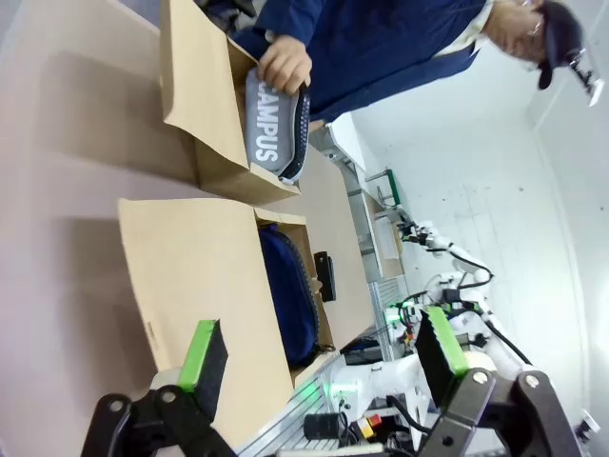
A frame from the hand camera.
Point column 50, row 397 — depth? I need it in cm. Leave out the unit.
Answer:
21.2
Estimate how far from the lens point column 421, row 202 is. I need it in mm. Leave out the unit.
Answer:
3773
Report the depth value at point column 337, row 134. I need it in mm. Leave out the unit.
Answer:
1592
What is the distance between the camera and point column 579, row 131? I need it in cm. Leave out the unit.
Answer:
256.5
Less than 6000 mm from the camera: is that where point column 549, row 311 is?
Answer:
yes
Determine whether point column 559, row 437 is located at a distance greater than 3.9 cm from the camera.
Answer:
yes
